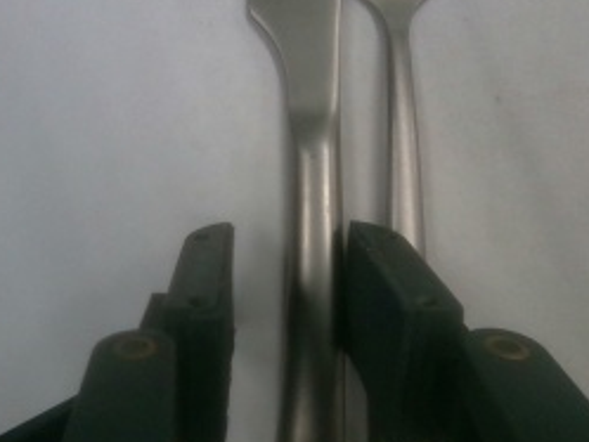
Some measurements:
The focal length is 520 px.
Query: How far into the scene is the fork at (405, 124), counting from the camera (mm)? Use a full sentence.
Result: The estimated depth of the fork at (405, 124) from the camera is 114 mm.
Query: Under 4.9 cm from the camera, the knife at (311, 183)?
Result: Nope
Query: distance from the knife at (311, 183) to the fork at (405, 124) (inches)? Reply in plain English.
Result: Straight-line distance, the knife at (311, 183) to the fork at (405, 124): 0.9 in.
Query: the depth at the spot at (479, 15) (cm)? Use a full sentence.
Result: The spot at (479, 15) has a depth from the camera of 11.9 cm.
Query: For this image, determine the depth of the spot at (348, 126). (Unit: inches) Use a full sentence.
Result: The spot at (348, 126) has a depth from the camera of 4.6 in.
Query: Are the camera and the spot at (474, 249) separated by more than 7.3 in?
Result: Nope
